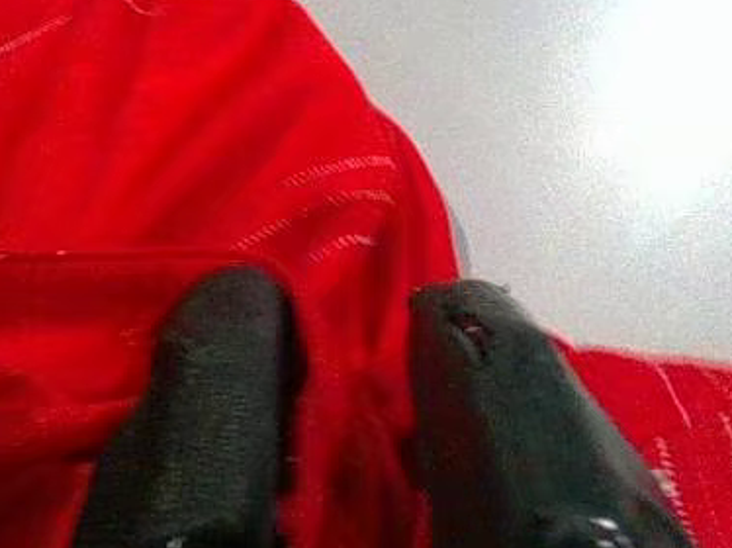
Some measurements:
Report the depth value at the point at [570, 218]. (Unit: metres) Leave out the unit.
0.141
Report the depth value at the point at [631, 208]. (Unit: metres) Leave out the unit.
0.142
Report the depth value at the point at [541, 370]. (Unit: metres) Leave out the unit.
0.072
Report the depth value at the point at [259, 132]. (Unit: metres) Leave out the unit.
0.136
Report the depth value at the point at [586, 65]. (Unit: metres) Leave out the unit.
0.164
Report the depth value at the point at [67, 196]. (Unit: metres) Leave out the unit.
0.130
